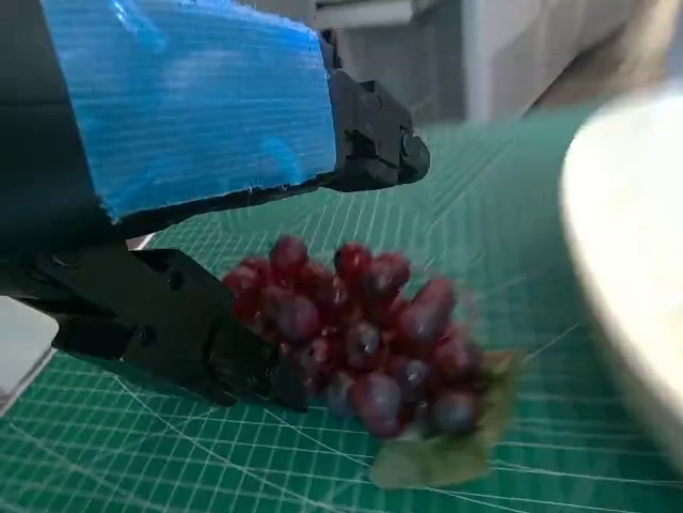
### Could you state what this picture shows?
The picture shows a robotic gripper beside a bunch of grapes on a gridded mat, with a pale rounded object at the right edge.

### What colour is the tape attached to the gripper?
The tape is blue.

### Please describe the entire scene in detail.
A black gripper with blue tape on it reaches in from the left towards a bunch of reddish-purple grapes with leaves attached. The grapes rest on a green mat marked with a pale grid, and part of a white, rounded object is visible on the right. The background is blurred and contains grey and white surfaces.

### Along the viewing direction, how far away is point 644,417? Answer in inches. Just the number.
5.6

### Give me the depth of point 17,363. Answer in inches. Just the number.
9.5

### distance from camera to point 187,476? Answer in inches. Just the number.
6.6

### Depth reading at the grapes seen at 363,332? Answer in inches. Just the number.
5.9

